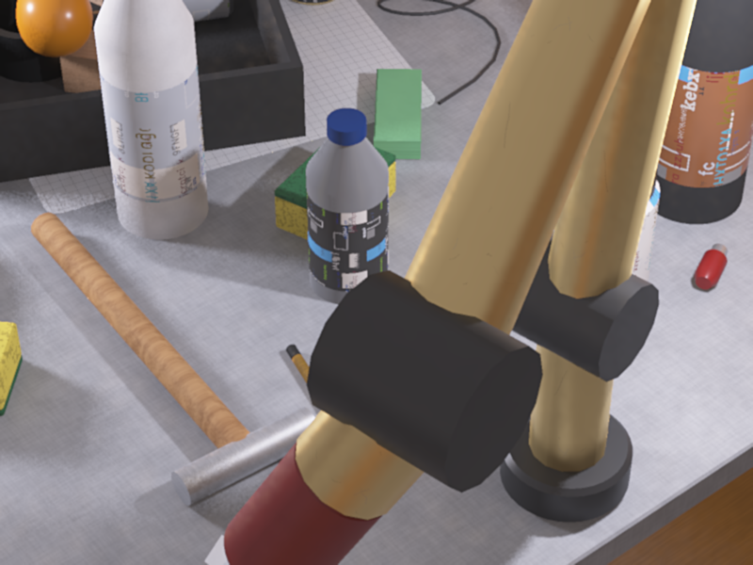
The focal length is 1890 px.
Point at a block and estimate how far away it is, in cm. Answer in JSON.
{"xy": [398, 112], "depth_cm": 164.2}
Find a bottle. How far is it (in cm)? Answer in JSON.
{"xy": [346, 207], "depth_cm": 142.5}
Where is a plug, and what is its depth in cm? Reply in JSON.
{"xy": [711, 266], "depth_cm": 149.6}
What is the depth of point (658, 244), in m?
1.547
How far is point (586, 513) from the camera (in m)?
1.319
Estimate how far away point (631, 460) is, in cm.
132.9
